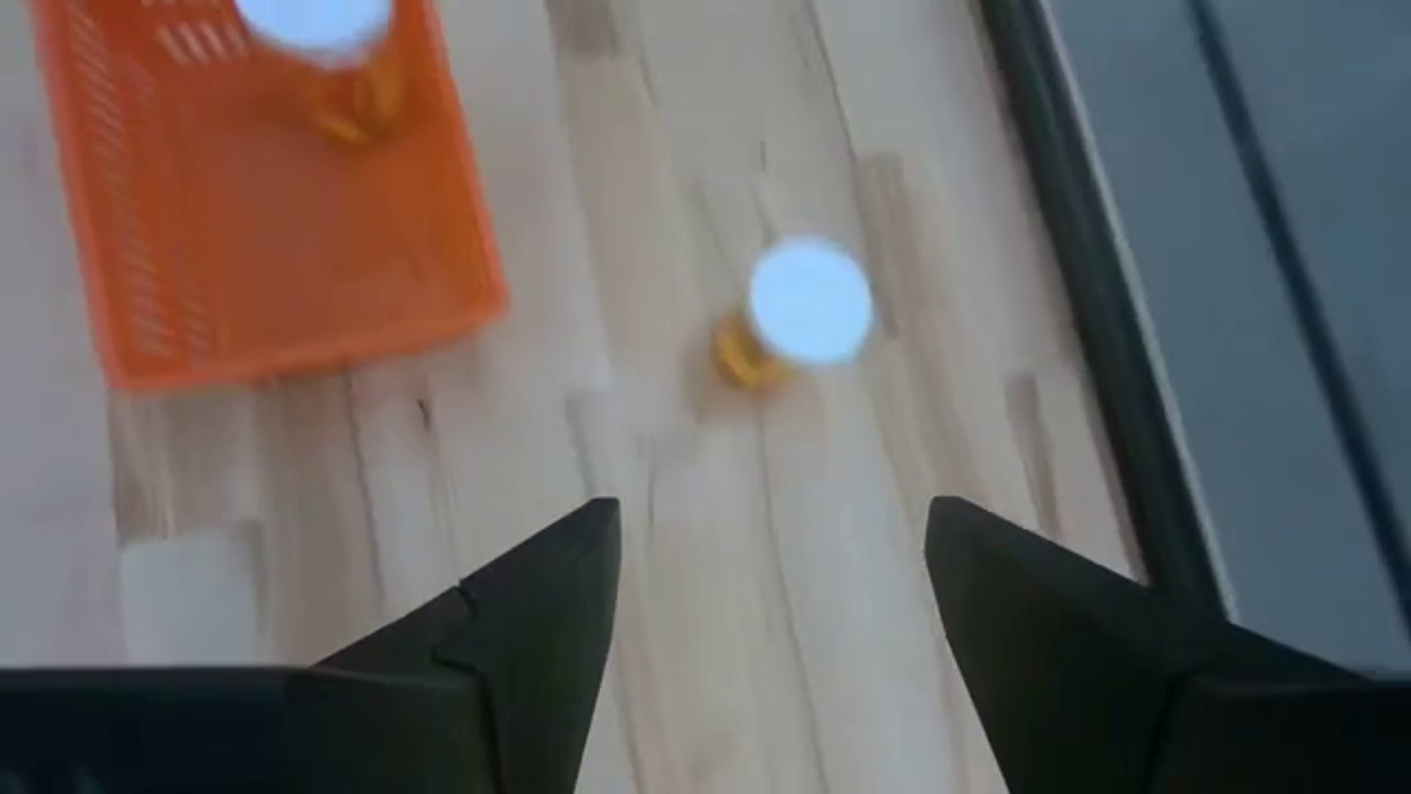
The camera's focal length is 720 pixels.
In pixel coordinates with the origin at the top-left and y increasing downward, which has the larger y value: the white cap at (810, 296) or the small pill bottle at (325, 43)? the white cap
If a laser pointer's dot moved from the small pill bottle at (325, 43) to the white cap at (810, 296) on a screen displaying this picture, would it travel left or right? right
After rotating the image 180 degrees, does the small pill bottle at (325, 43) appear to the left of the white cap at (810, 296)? no
